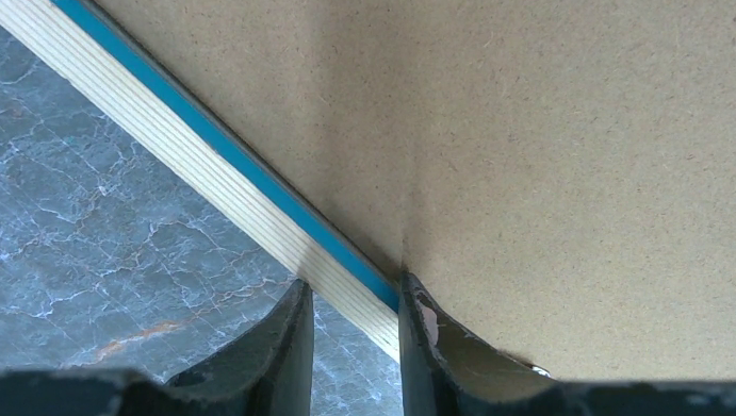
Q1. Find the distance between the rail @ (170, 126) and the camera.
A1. 13.6 cm.

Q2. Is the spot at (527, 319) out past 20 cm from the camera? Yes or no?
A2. No.

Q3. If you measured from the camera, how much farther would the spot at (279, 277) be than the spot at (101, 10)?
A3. 4.0 cm.

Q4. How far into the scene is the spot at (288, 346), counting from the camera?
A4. 8.8 cm.

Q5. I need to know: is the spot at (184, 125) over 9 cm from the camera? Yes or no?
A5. Yes.

